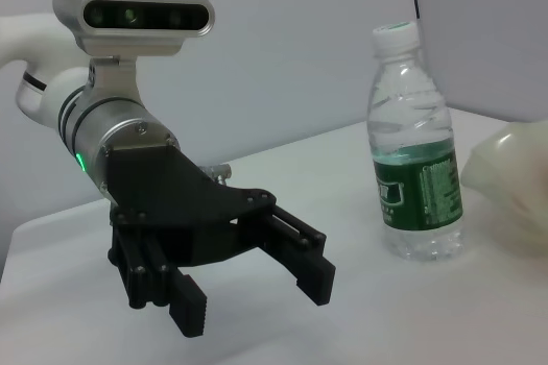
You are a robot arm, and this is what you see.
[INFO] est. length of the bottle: 179 millimetres
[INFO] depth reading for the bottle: 462 millimetres
